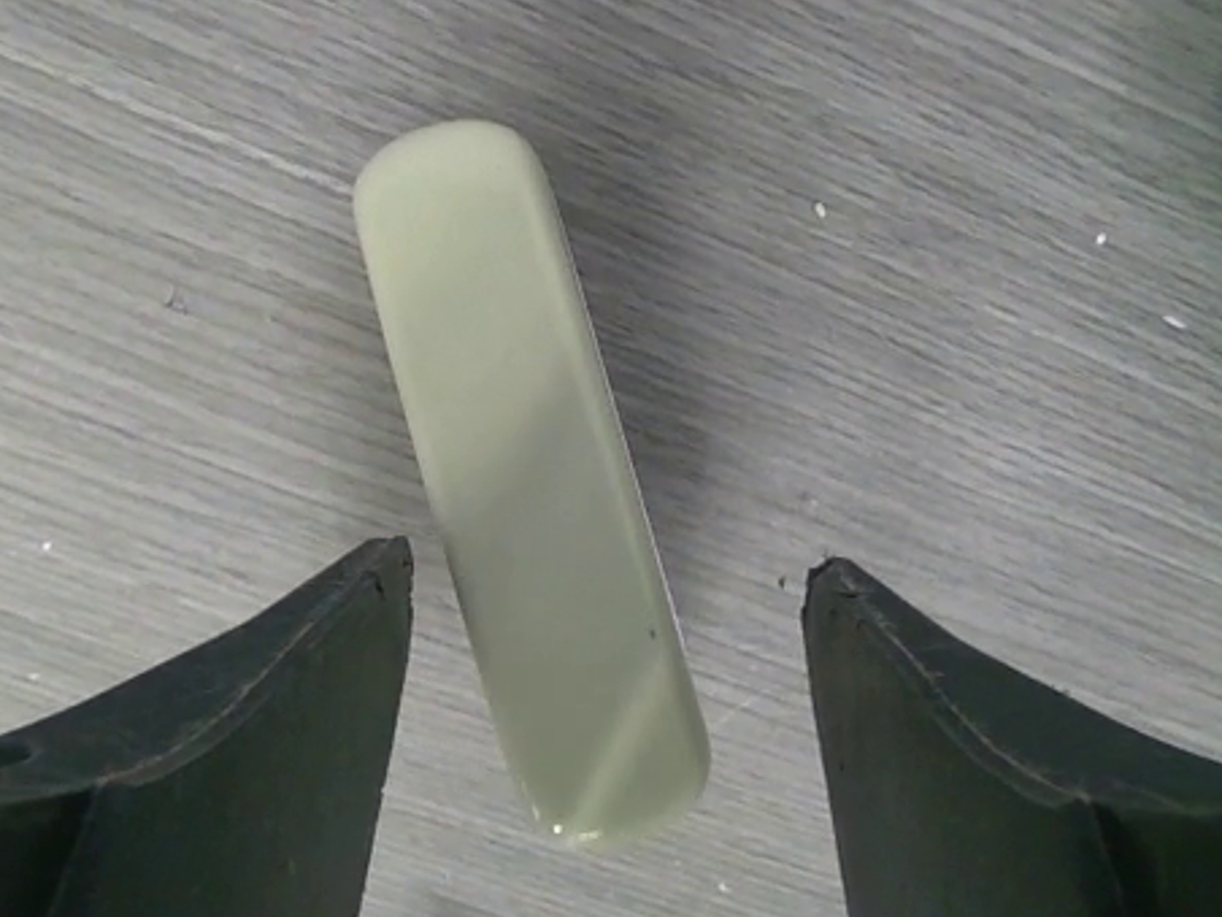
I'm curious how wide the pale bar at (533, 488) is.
28 millimetres
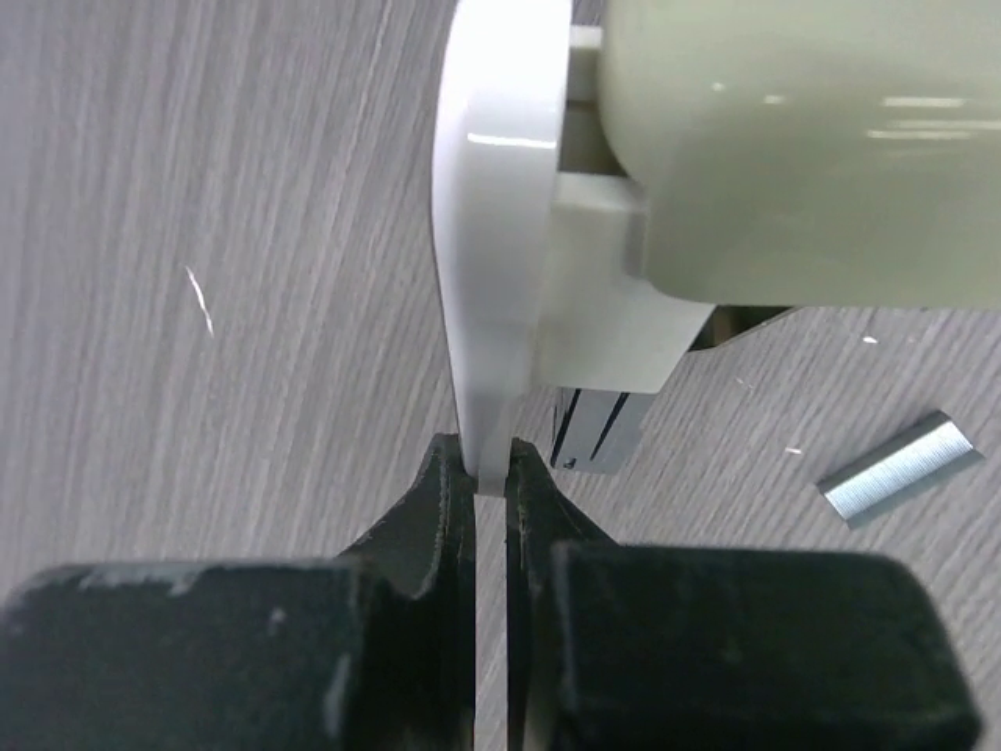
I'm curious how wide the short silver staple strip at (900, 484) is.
15 millimetres
